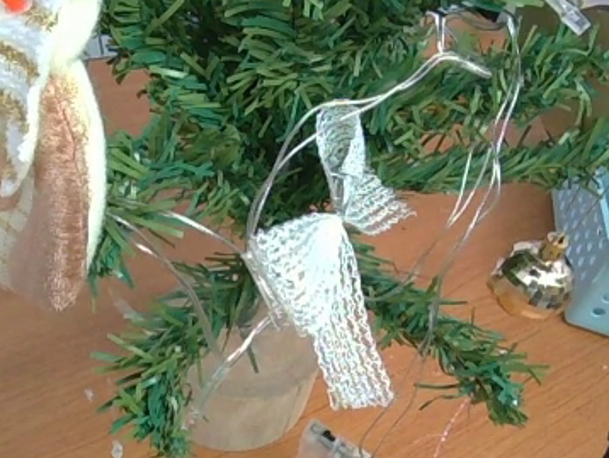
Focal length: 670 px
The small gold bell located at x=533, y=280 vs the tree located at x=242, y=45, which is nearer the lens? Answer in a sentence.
Comparing the small gold bell located at x=533, y=280 with the tree located at x=242, y=45, the nearer to the camera is the tree.
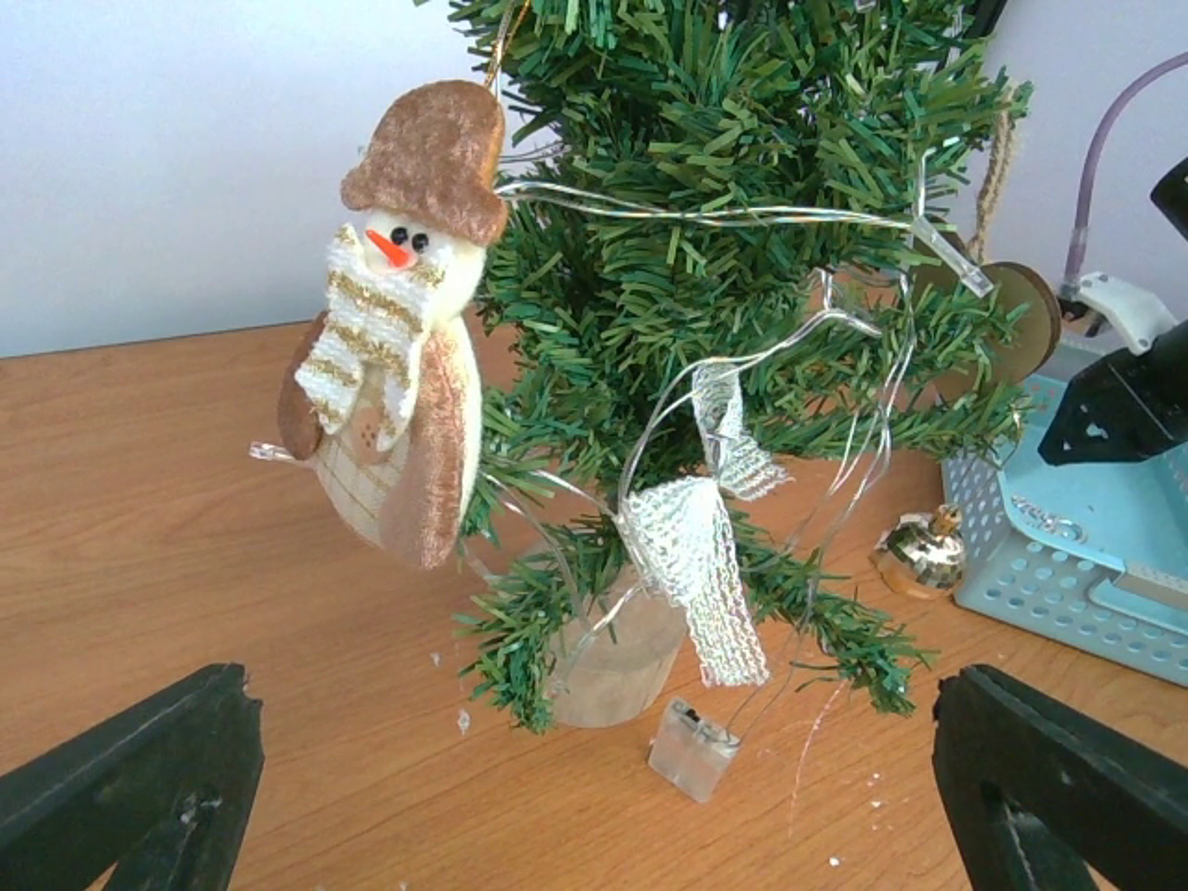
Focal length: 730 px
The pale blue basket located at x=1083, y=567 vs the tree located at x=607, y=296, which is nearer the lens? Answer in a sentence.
Comparing the pale blue basket located at x=1083, y=567 with the tree located at x=607, y=296, the nearer to the camera is the tree.
